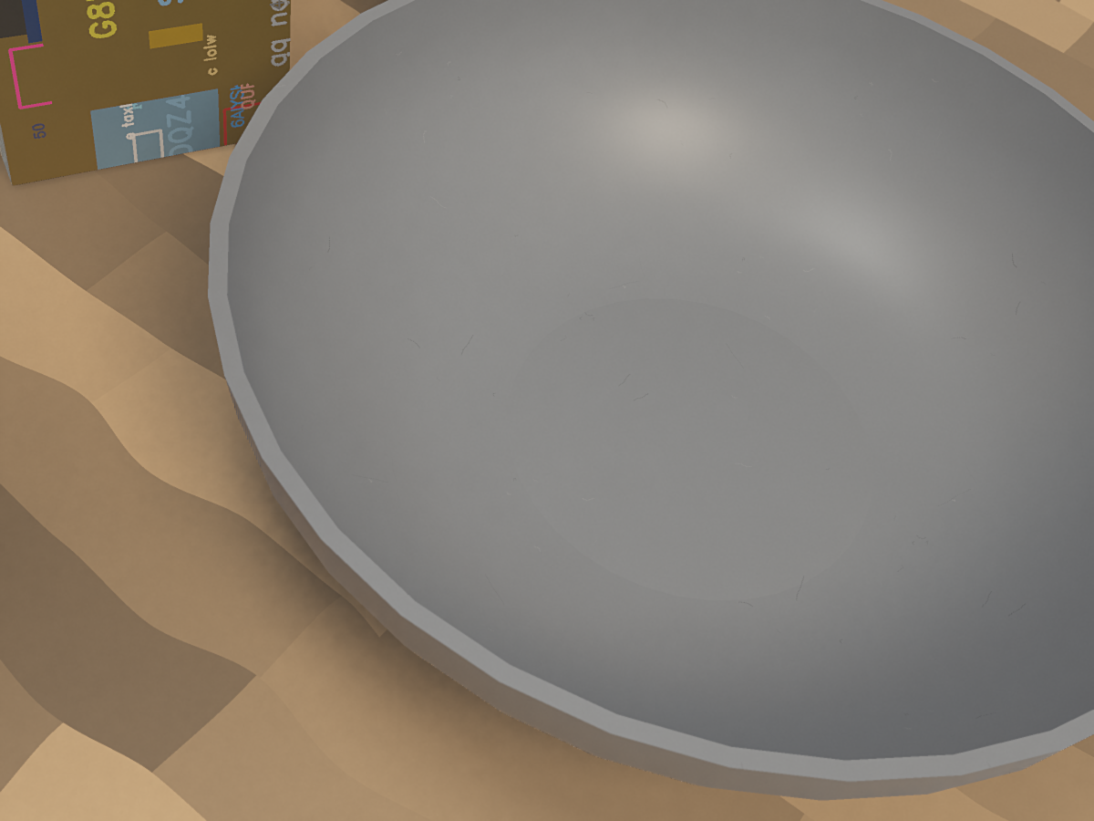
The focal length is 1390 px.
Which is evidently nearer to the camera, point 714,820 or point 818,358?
point 714,820

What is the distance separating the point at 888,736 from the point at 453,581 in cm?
7.7

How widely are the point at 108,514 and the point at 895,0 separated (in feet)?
0.88

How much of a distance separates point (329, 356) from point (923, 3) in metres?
0.23

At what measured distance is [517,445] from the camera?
27.4 centimetres

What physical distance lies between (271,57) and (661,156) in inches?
3.51

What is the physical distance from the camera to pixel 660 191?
315 mm

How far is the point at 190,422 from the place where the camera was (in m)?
0.27

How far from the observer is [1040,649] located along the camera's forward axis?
0.24 metres

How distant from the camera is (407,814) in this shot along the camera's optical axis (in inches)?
9.01

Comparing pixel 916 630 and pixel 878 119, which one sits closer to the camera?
pixel 916 630

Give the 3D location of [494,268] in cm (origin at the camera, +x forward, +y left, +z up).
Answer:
(29.7, 1.1, 3.0)

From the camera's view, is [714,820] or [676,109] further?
[676,109]

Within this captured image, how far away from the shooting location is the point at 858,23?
0.997ft

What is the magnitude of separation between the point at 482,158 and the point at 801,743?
5.61 inches

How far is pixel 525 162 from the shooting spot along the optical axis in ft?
1.00

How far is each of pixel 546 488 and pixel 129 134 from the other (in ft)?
0.40

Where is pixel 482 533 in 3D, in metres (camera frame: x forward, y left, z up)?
(0.258, 0.012, -0.023)

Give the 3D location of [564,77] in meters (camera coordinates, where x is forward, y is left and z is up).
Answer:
(0.307, -0.004, 0.073)

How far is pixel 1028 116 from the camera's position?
11.59 inches

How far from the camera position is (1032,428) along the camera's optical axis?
28.3cm
